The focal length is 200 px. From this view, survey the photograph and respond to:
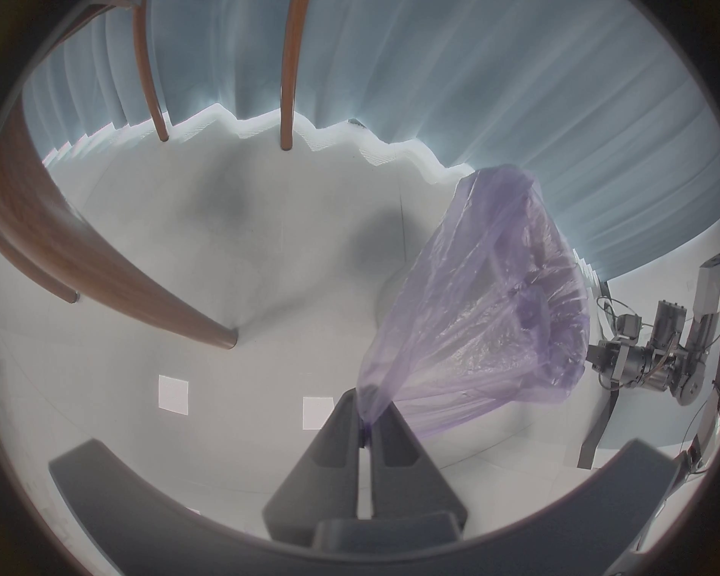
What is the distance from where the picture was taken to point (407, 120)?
1.290 feet

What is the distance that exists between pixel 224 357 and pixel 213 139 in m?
0.511

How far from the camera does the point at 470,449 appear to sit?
1.000 feet

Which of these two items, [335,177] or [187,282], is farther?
[335,177]

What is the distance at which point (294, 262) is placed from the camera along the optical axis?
31.8 cm

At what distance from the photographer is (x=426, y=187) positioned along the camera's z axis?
19.45 inches

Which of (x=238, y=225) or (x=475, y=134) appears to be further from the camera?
(x=475, y=134)

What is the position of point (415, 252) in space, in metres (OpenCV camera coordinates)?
(0.118, -0.075, 0.405)

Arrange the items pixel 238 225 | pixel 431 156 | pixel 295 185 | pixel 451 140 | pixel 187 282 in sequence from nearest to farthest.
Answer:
1. pixel 187 282
2. pixel 238 225
3. pixel 295 185
4. pixel 451 140
5. pixel 431 156

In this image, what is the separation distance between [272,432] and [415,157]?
75.0 centimetres

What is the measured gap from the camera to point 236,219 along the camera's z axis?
30.7cm

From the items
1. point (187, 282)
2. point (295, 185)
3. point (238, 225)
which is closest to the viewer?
point (187, 282)

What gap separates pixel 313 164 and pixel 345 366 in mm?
429

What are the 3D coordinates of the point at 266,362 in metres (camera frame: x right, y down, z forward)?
(-0.137, 0.110, 0.259)

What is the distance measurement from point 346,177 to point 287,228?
19.6 centimetres

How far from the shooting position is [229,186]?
320 millimetres

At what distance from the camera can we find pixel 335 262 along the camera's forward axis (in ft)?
1.117

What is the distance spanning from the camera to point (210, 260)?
27.3 centimetres

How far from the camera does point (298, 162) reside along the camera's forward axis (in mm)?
387

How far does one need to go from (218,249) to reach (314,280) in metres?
0.174

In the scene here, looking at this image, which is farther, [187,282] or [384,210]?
[384,210]

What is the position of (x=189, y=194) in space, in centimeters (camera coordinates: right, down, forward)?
(-34.0, -18.7, 28.9)

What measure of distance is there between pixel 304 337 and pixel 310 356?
1.16 inches
